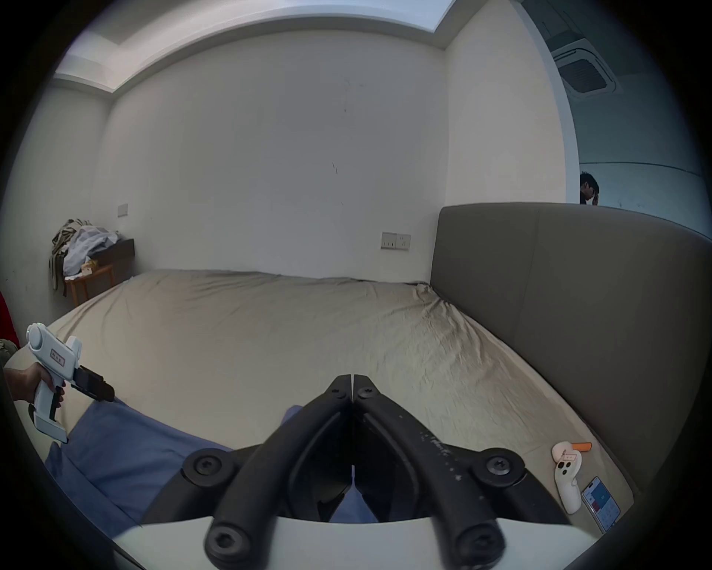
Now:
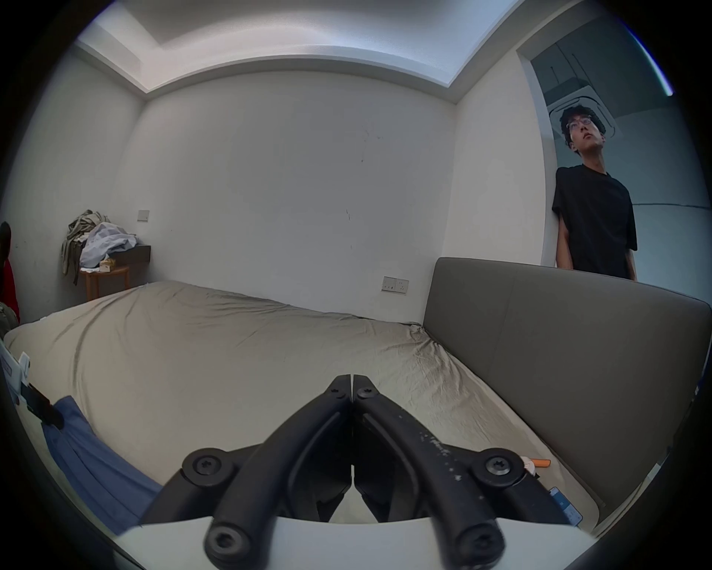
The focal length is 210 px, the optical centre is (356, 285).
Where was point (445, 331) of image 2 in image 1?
[457, 289]
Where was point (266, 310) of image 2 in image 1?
[254, 284]
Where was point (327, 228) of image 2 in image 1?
[312, 185]
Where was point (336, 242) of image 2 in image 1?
[325, 199]
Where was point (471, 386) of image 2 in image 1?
[495, 352]
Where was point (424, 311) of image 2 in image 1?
[430, 268]
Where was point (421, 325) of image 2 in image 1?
[428, 284]
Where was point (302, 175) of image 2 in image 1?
[279, 132]
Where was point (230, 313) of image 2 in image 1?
[213, 292]
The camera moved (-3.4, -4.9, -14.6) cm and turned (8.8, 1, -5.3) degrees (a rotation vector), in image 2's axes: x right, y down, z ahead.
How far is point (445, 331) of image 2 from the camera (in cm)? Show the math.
In image 1: (457, 289)
Lens distortion: too large to triangulate
Depth by eye ≈ 106.7 cm
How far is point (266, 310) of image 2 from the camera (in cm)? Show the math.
In image 1: (254, 284)
Lens distortion: too large to triangulate
Depth by eye ≈ 114.0 cm
